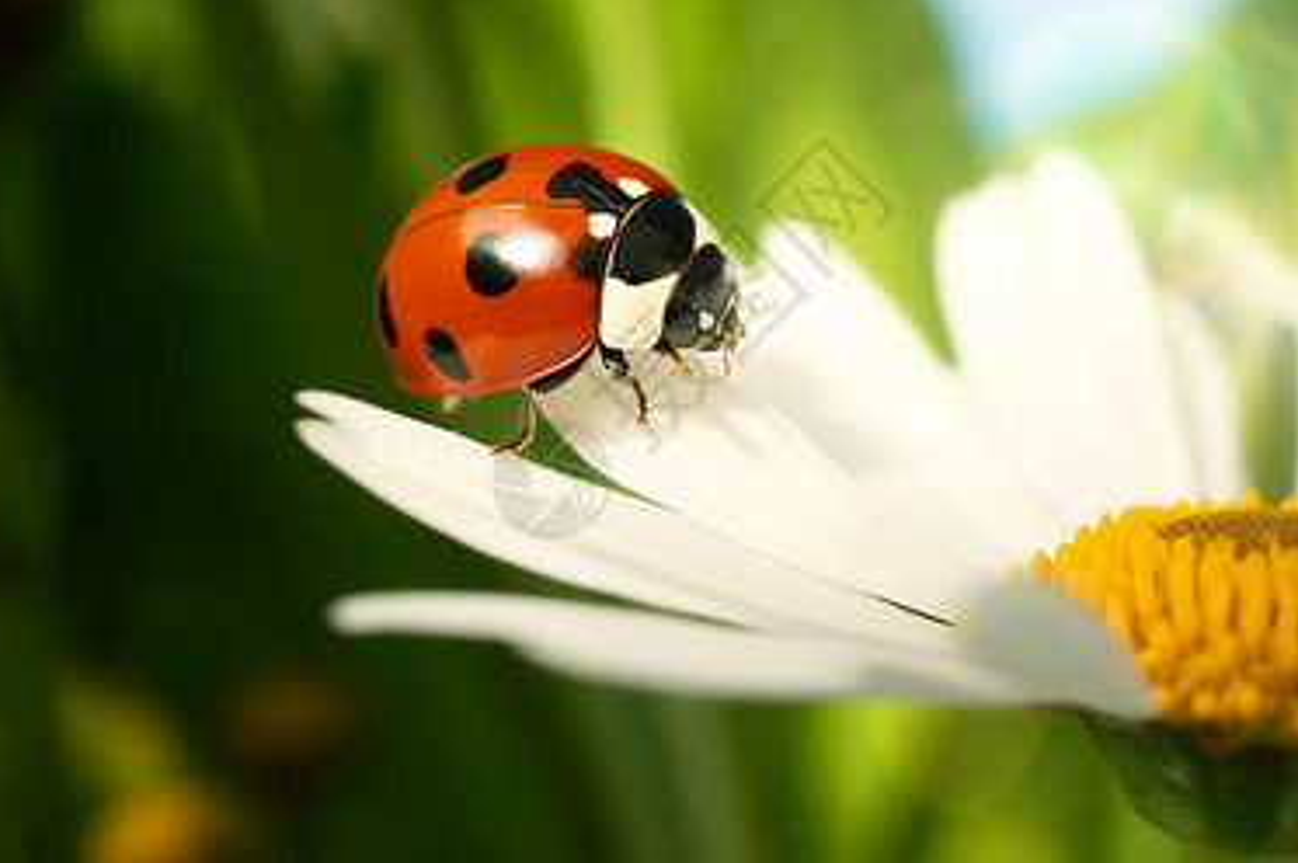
### What's the distance from my viewpoint to the white petal located at (680, 648)? Give it in cm. Roughly is fine. Tell me briefly.
Roughly 5 cm from the viewpoint.

